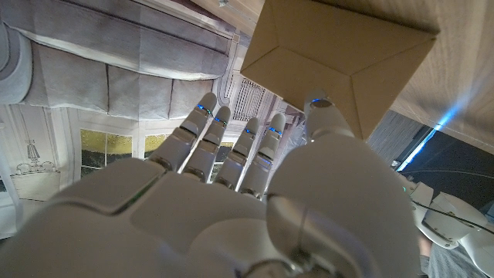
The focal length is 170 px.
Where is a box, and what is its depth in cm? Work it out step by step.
Pixel: (340, 54)
Edge pixels: (253, 36), (402, 88)
Size in pixels = √((402 − 253)² + (88 − 36)²) = 158 px
Actual size ≈ 14.2 cm
Depth = focal length × actual size / size in pixels = 170 × 14.2 / 158 = 15.3 cm
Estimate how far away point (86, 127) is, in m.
0.567
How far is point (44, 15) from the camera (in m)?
0.410
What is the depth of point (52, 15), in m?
0.418
